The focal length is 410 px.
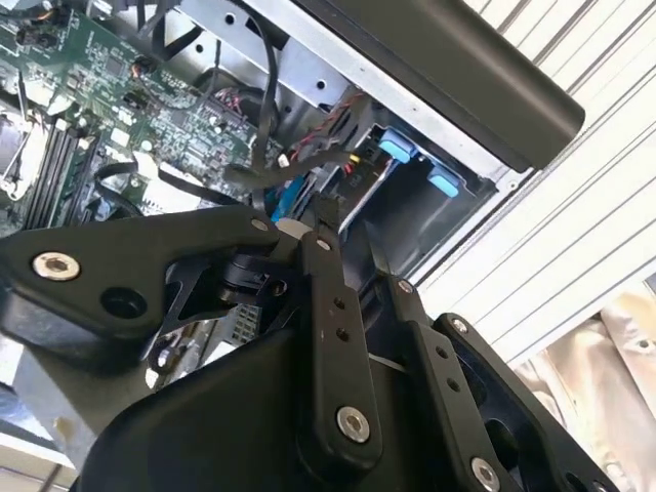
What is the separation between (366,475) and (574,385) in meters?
0.741

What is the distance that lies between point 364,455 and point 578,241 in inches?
16.46

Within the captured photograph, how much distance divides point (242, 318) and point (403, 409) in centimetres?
22.5

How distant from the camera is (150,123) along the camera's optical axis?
0.336 metres

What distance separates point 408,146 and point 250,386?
0.515 feet

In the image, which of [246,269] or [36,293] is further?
[246,269]

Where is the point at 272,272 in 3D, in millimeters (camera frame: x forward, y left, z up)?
(107, 15, -7)

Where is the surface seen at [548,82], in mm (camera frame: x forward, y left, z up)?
(174, -96, 71)

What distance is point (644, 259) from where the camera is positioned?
1.336 ft

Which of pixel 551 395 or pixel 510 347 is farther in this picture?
pixel 551 395

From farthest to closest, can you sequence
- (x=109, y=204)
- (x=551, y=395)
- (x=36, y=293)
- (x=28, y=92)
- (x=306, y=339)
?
(x=551, y=395)
(x=109, y=204)
(x=28, y=92)
(x=306, y=339)
(x=36, y=293)

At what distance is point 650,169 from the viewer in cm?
35.5

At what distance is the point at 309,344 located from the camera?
79 mm

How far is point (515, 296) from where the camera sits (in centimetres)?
44.0

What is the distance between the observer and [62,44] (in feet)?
1.008

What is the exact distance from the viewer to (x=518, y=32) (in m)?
0.308

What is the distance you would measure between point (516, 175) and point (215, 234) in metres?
0.152

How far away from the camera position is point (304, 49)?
229 mm

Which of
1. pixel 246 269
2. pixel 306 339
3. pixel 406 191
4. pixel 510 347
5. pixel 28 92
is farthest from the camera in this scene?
pixel 510 347

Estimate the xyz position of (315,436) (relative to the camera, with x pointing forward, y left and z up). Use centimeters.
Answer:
(6.0, 0.2, -2.9)

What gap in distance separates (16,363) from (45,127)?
1.167 feet

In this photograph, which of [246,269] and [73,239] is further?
[246,269]

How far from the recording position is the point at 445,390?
0.080 meters
